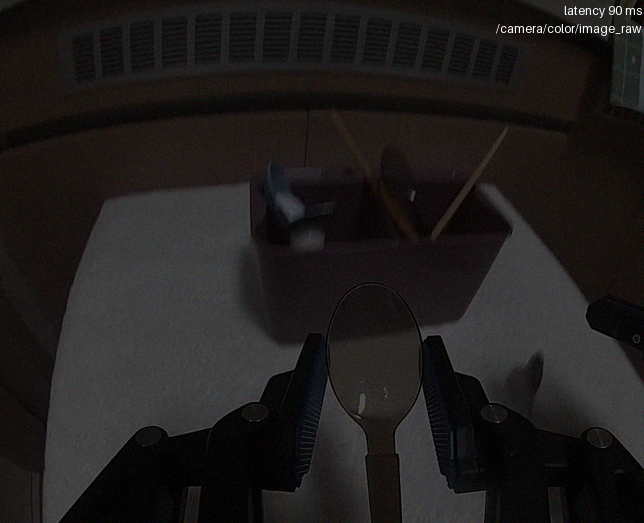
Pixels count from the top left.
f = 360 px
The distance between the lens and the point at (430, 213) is 303 mm.
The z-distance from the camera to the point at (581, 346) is 286 mm.
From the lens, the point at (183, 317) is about 294 mm away.
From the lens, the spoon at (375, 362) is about 121 mm away.
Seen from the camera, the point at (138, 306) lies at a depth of 296 mm.
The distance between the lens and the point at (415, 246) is 225 mm.
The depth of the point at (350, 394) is 115 mm.
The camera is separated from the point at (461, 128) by 448 mm.
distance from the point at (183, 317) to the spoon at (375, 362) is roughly 222 mm
